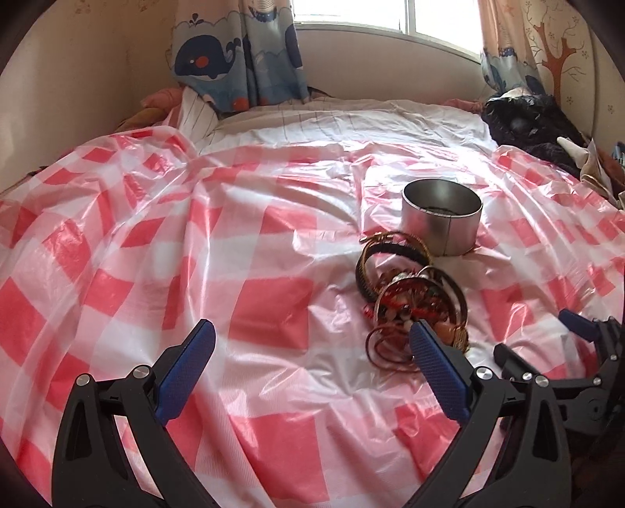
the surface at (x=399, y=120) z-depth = 0.704 meters
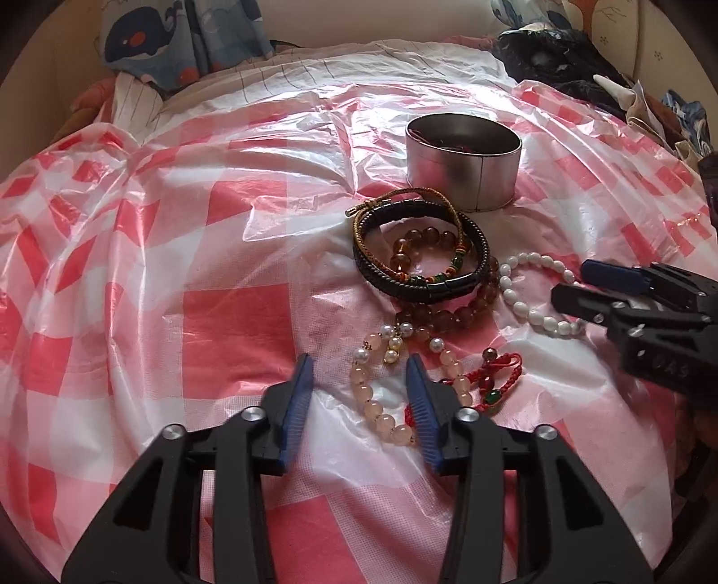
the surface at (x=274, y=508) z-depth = 0.070 meters
